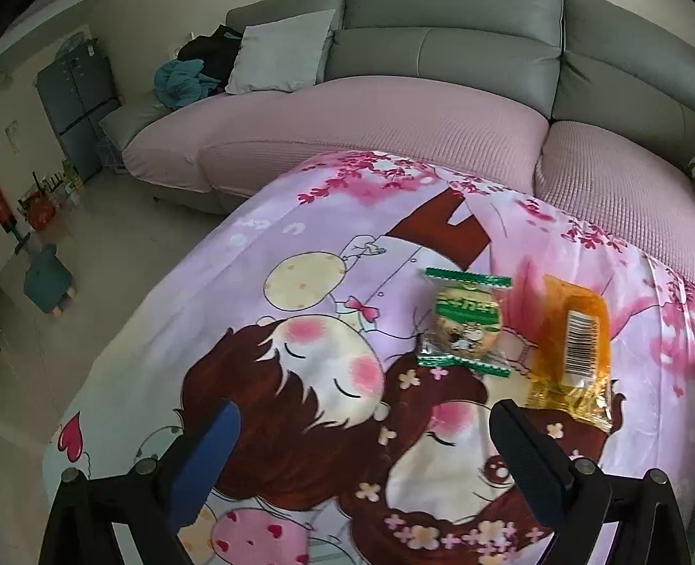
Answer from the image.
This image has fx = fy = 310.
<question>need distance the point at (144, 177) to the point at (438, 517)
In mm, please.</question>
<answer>1392 millimetres.</answer>
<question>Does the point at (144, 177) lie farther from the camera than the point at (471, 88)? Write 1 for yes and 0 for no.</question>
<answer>1</answer>
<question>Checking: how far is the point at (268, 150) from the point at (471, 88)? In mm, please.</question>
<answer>602 millimetres.</answer>
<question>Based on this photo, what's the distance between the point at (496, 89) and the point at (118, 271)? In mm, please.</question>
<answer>1712 millimetres.</answer>
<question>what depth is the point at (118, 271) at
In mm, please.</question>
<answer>1219 millimetres.</answer>
